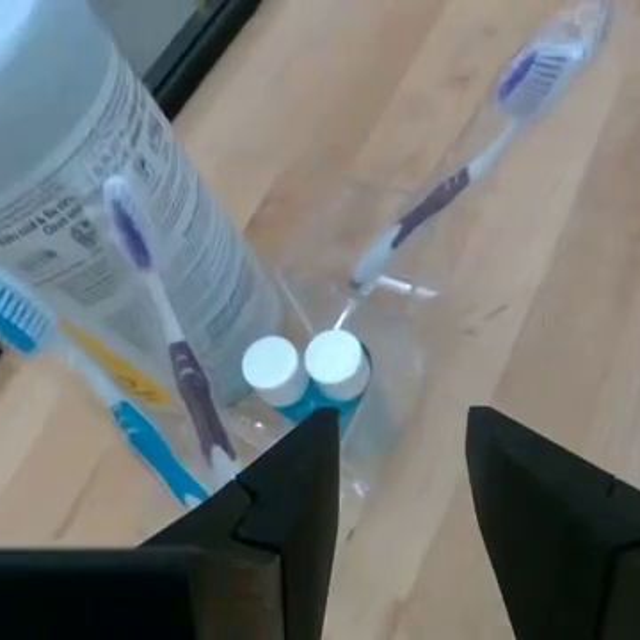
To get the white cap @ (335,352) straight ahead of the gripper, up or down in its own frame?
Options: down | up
down

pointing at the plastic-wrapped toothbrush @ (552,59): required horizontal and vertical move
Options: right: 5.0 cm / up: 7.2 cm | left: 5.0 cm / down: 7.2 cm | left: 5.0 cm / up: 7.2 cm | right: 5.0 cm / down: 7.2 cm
right: 5.0 cm / up: 7.2 cm

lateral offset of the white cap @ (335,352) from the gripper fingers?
left: 1.5 cm

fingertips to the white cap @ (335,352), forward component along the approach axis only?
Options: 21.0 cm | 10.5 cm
10.5 cm

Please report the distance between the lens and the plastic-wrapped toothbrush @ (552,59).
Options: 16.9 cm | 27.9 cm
16.9 cm

